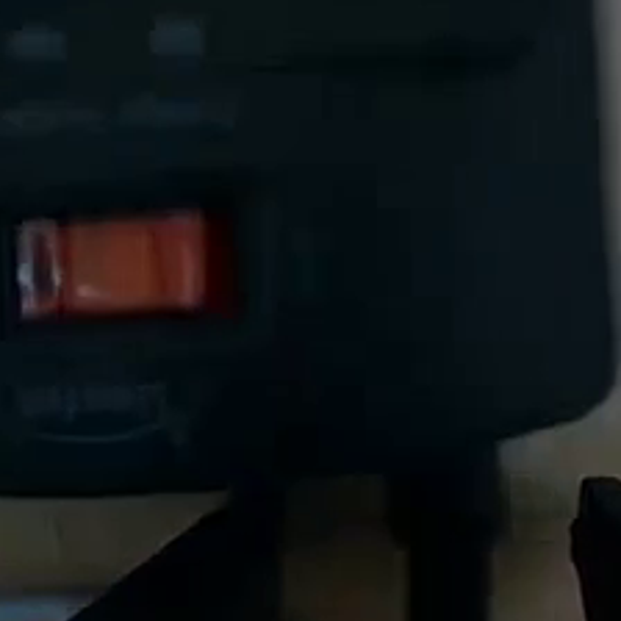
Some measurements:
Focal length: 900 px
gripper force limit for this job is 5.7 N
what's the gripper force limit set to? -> 5.7 N
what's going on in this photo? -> it's a dim, blurry close-up of a dark panel with a reddish-orange rocker-style piece set into it, with a tan surface behind and dark shapes along the bottom.
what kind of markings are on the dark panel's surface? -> faint, blurry grey markings
I want to know how far the orange switch at (109, 270) is from the camera. -> 3.4 inches
What is the length of the orange switch at (109, 270) at its widest or tallest, whichever is longer? -> 0.8 inches
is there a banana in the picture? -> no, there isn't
